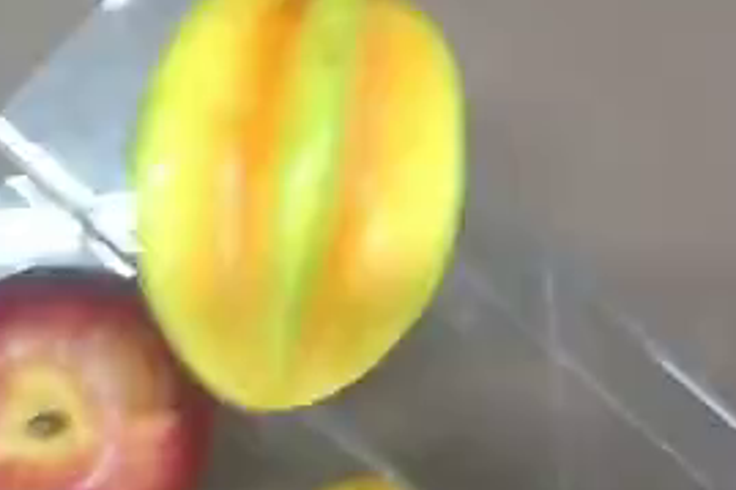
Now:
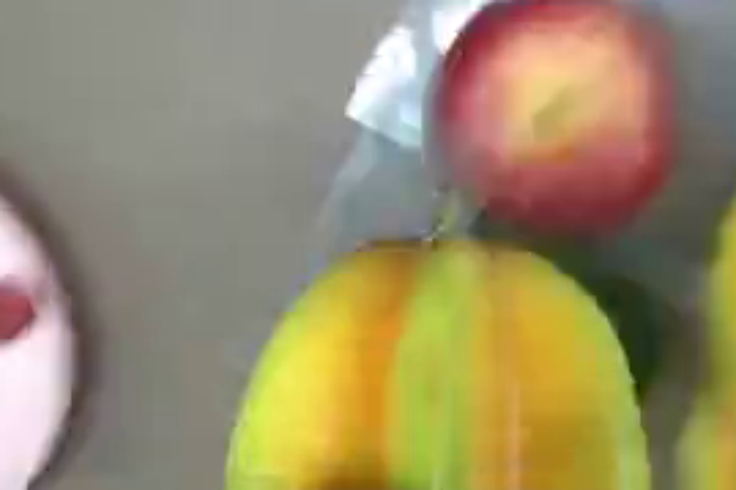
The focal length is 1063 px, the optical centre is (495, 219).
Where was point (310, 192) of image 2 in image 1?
out of view
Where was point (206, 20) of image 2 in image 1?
out of view
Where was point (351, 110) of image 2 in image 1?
out of view
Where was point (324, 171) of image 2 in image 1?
out of view
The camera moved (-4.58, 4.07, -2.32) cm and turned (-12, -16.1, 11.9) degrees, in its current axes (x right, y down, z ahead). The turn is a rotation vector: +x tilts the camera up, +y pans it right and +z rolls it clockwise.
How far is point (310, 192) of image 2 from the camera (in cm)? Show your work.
Match in image 1: out of view, so can't triangulate
Depth ≈ 47.9 cm
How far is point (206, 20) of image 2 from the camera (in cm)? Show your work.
Match in image 1: out of view, so can't triangulate
Depth ≈ 46.8 cm
